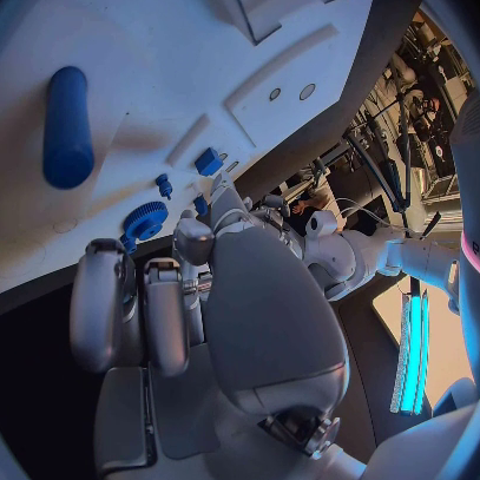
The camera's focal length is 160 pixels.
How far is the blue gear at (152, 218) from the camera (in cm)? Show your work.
True size ~ 5.5 cm
Edge pixels: (125, 232), (167, 211)
Size in the image = sqrt((167 - 125)**2 + (232 - 211)**2) = 47 px
Distance = focal length * true size / size in the image = 160 * 5.5 / 47 = 18.7 cm
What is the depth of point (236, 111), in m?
0.11
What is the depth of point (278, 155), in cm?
29.7
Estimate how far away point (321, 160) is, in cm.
101.6
